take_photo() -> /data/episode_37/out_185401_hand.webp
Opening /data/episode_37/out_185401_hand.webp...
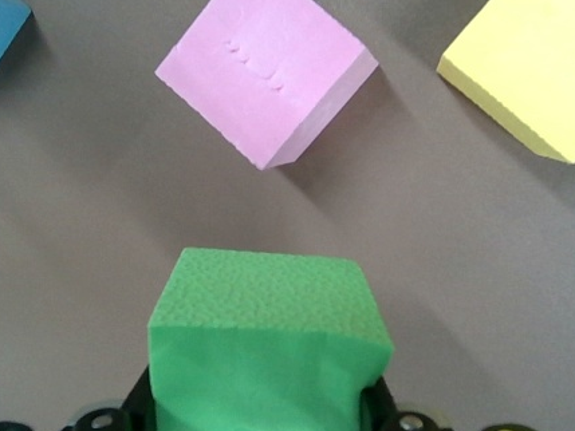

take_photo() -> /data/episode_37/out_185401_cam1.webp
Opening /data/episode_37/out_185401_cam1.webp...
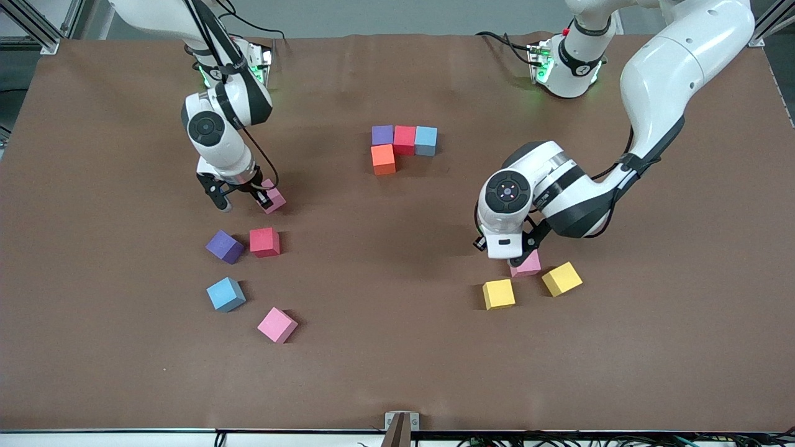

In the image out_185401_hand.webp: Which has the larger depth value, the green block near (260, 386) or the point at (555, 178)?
point at (555, 178)

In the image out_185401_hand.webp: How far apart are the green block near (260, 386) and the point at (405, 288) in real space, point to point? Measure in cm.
14.7

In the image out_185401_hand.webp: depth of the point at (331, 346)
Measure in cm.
12.8

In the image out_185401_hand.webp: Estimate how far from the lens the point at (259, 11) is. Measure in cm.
19.7

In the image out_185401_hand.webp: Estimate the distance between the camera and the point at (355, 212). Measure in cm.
26.0

